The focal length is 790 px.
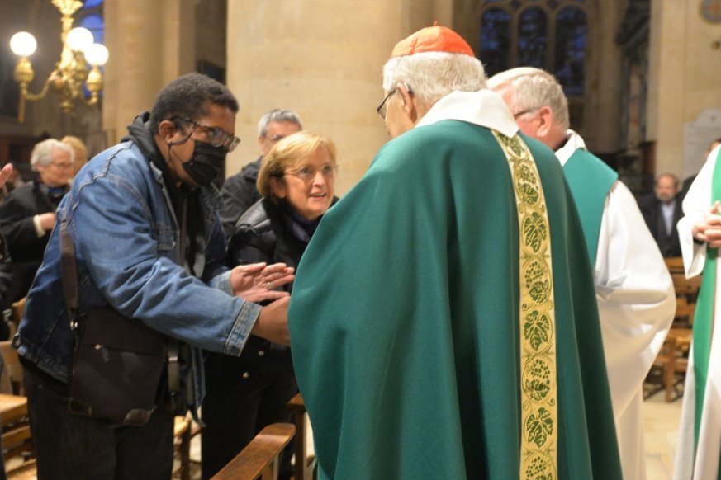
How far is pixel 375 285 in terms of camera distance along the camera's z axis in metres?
1.61

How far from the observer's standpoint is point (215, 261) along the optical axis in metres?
2.65

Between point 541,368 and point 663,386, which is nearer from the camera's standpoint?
point 541,368

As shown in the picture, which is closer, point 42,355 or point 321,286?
point 321,286

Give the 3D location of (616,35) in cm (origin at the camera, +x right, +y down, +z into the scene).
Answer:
(593, -476, 1832)

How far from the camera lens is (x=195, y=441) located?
503 cm

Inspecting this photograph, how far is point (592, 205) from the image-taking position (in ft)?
8.68

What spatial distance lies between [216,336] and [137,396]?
28 cm

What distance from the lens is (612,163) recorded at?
17909mm

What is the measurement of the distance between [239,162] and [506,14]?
16325mm

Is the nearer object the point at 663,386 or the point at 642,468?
the point at 642,468

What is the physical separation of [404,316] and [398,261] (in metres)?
0.11

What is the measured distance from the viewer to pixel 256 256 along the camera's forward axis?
2974 millimetres

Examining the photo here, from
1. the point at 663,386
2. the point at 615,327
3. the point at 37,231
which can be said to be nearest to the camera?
the point at 615,327

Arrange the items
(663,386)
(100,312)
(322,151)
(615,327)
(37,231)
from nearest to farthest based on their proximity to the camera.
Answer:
(100,312) → (615,327) → (322,151) → (37,231) → (663,386)

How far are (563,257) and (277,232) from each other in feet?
4.59

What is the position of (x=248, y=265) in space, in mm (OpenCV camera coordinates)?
(-334, 77, 2345)

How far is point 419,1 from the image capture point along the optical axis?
11.2 m

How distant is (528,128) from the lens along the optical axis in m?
2.65

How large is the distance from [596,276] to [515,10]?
19.4m

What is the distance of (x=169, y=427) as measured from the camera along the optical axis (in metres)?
2.38

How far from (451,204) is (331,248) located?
272 mm

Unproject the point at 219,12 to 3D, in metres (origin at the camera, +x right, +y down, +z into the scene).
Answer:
(-3.05, -4.92, 16.83)
